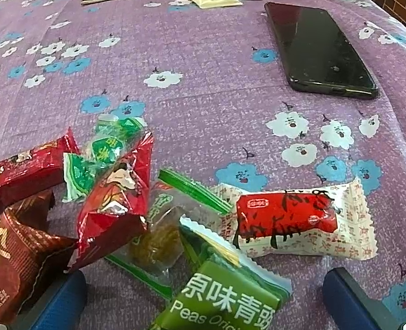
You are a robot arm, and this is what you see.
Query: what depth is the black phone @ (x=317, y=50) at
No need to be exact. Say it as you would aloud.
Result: Two hundred eleven millimetres.
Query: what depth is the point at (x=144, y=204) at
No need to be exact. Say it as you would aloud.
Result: One hundred four millimetres.
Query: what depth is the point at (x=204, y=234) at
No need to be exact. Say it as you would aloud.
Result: Ninety-five millimetres.
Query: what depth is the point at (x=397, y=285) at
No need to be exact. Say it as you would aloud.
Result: Ninety-six millimetres.
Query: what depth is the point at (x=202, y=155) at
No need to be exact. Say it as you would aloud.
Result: One hundred fifty-one millimetres.
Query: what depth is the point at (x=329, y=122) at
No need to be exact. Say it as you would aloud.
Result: One hundred sixty-six millimetres.
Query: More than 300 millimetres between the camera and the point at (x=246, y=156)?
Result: No.
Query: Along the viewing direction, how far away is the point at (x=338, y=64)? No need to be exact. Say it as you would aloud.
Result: One hundred ninety-nine millimetres.
